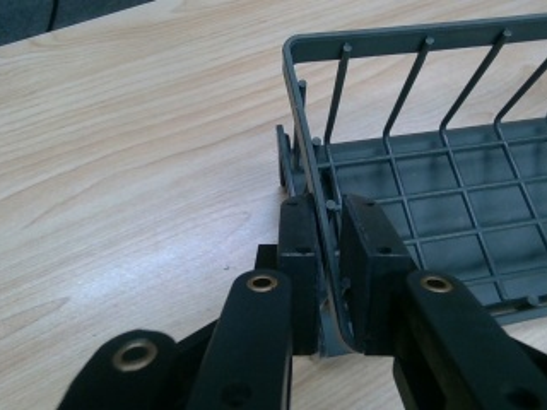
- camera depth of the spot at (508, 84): 9 inches.
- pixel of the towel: Not in frame.
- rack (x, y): (482, 190)
